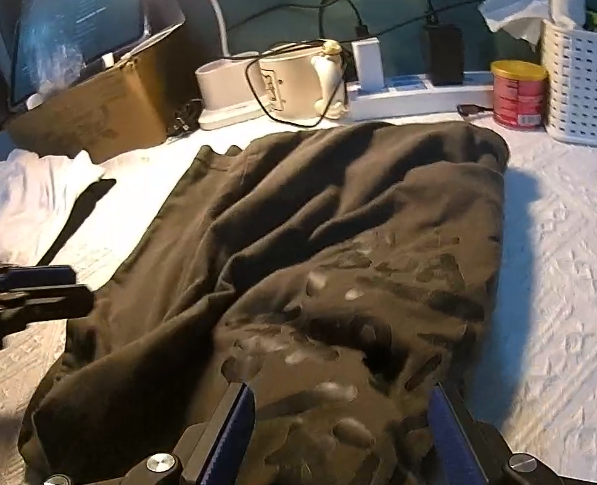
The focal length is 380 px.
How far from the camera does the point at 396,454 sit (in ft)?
0.34

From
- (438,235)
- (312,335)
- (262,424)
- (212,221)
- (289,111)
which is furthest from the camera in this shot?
(289,111)

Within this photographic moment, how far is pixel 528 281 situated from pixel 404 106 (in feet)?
0.84

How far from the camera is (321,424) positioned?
0.12m

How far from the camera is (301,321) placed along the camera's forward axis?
0.18 m

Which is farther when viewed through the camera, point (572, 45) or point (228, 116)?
point (228, 116)

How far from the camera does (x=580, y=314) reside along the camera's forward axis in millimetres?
162

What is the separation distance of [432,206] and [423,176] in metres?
0.03

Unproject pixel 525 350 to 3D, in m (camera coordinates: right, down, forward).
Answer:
(0.110, 0.051, 0.158)

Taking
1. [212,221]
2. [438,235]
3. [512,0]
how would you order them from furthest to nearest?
[512,0] → [212,221] → [438,235]

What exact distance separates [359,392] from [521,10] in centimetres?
37.9

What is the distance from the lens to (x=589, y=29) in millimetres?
220

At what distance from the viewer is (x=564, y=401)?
0.433 ft

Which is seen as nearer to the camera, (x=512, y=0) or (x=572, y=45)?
(x=572, y=45)

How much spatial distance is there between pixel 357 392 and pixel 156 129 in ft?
1.51

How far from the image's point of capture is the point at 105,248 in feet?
1.08

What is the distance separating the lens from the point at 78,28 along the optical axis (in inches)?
16.00

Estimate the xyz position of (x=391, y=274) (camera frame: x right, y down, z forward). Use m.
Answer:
(0.047, 0.016, 0.187)

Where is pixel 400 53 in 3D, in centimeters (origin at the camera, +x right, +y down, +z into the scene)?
(11.1, -22.3, 39.6)

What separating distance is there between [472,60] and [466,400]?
377 millimetres

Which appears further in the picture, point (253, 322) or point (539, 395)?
point (253, 322)

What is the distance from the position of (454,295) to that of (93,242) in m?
0.33

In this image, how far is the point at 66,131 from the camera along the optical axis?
1.513 ft
